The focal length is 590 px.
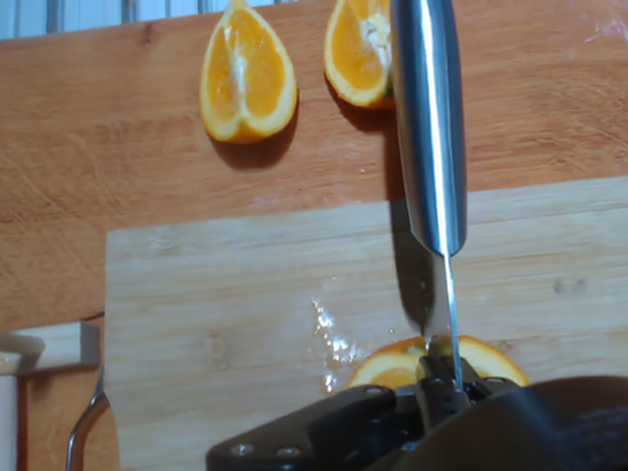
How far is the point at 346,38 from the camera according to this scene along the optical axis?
12.11 inches

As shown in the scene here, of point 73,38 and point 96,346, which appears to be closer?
point 96,346

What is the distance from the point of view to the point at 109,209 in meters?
0.32

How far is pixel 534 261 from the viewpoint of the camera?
0.901 feet

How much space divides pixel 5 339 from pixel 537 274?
235 mm

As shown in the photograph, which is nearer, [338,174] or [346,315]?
[346,315]

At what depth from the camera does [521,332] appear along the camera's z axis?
0.872ft

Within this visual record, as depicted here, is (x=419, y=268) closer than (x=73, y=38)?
Yes

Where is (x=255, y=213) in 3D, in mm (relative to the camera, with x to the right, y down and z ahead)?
(-31, -11, 313)

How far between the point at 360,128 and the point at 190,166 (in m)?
0.09

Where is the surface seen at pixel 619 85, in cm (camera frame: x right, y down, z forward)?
(16.6, -8.1, 31.5)

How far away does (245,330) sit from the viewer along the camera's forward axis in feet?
0.91

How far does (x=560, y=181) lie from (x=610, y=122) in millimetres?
44

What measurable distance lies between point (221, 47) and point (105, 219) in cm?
10.8

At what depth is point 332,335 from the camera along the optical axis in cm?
27.3

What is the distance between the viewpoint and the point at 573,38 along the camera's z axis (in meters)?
0.33

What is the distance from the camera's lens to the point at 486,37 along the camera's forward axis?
1.083 ft

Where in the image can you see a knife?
(431, 131)
